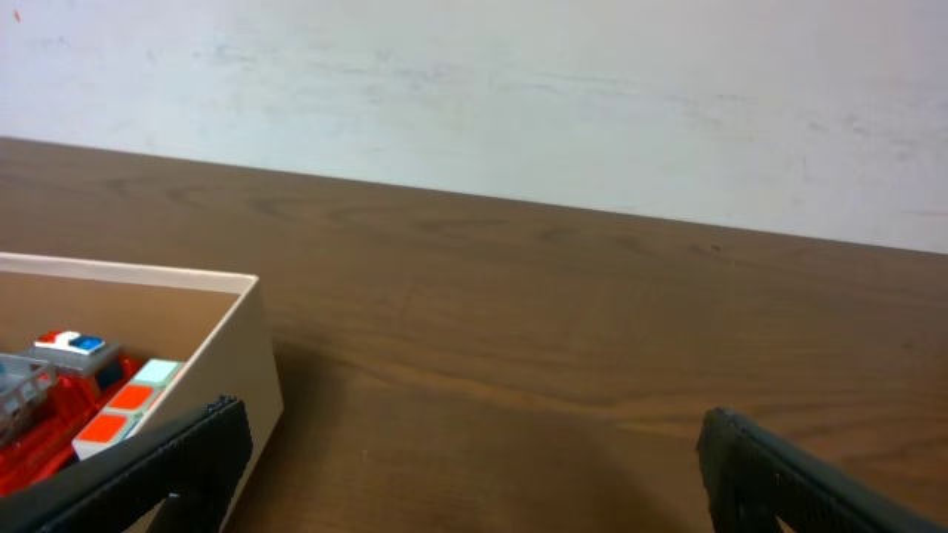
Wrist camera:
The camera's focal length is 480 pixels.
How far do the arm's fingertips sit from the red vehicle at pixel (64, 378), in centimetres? 24.2 centimetres
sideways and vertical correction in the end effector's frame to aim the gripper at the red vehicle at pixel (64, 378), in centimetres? left 19.9 centimetres, then down 7.6 centimetres
